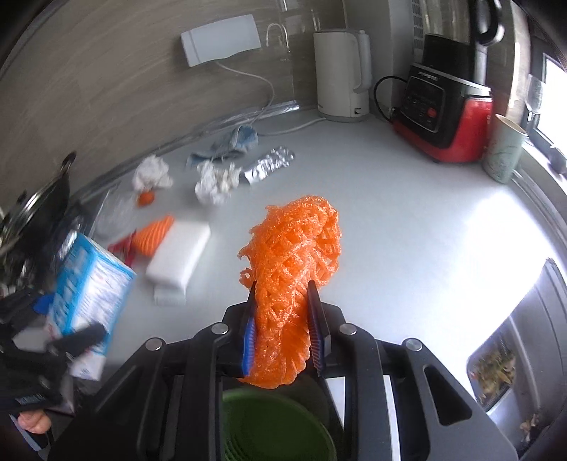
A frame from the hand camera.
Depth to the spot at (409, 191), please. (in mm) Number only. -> 312
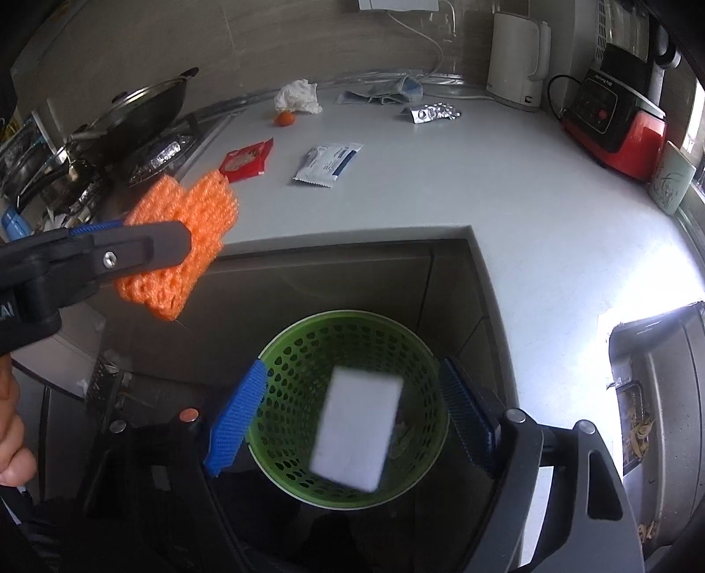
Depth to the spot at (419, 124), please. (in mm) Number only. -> 380
